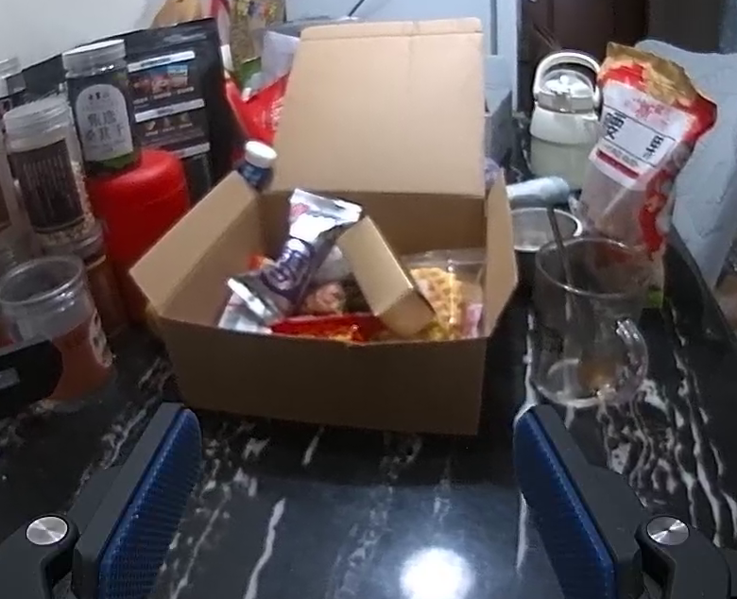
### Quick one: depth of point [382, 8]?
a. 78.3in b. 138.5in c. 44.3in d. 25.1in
c

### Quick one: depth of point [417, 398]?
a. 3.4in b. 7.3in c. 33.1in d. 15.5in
d

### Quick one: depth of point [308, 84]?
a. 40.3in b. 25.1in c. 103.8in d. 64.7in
b

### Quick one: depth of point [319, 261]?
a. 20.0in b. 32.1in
a

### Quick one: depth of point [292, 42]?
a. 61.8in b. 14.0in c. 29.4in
c

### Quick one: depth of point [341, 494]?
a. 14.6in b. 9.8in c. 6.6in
a

